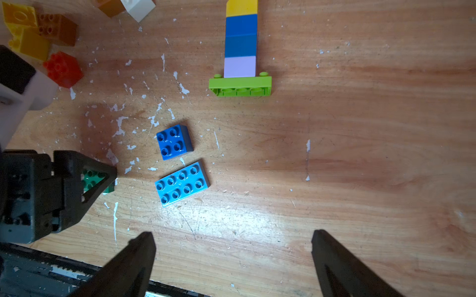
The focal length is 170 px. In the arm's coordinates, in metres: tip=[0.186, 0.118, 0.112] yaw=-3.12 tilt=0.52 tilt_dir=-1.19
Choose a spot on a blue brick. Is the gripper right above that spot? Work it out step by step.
Blue brick: at (173, 141)
Spot straight below the gripper: (250, 192)
Error right in the image ≈ -0.088 m
Error up in the image ≈ 0.056 m
Image right, in the arm's axes = (cos(yaw), sin(yaw)) = (cos(-3.12), sin(-3.12)) = (-1.000, -0.022)
Image up, in the arm's axes = (-sin(yaw), cos(yaw)) = (0.022, -1.000)
Move = error right · image right + error up · image up = -0.088 · (-1.000, -0.022) + 0.056 · (0.022, -1.000) = (0.089, -0.054) m
Target = tip + move = (0.186, 0.118) + (0.089, -0.054) = (0.275, 0.064) m
Length of the move = √(0.089² + (-0.054)²) = 0.104 m
Lined up (within 0.02 m)? 0.104 ≥ 0.02, so no
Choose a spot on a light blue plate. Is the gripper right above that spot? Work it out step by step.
Light blue plate: at (182, 183)
Spot straight below the gripper: (250, 192)
Error right in the image ≈ -0.082 m
Error up in the image ≈ 0.009 m
Image right, in the arm's axes = (cos(yaw), sin(yaw)) = (cos(-3.12), sin(-3.12)) = (-1.000, -0.022)
Image up, in the arm's axes = (-sin(yaw), cos(yaw)) = (0.022, -1.000)
Move = error right · image right + error up · image up = -0.082 · (-1.000, -0.022) + 0.009 · (0.022, -1.000) = (0.082, -0.007) m
Target = tip + move = (0.186, 0.118) + (0.082, -0.007) = (0.268, 0.111) m
Length of the move = √(0.082² + (-0.007)²) = 0.082 m
Lined up (within 0.02 m)? 0.082 ≥ 0.02, so no
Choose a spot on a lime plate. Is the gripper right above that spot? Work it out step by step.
Lime plate: at (239, 86)
Spot straight below the gripper: (250, 192)
Error right in the image ≈ -0.009 m
Error up in the image ≈ 0.107 m
Image right, in the arm's axes = (cos(yaw), sin(yaw)) = (cos(-3.12), sin(-3.12)) = (-1.000, -0.022)
Image up, in the arm's axes = (-sin(yaw), cos(yaw)) = (0.022, -1.000)
Move = error right · image right + error up · image up = -0.009 · (-1.000, -0.022) + 0.107 · (0.022, -1.000) = (0.011, -0.107) m
Target = tip + move = (0.186, 0.118) + (0.011, -0.107) = (0.197, 0.011) m
Length of the move = √(0.011² + (-0.107)²) = 0.108 m
Lined up (within 0.02 m)? 0.108 ≥ 0.02, so no
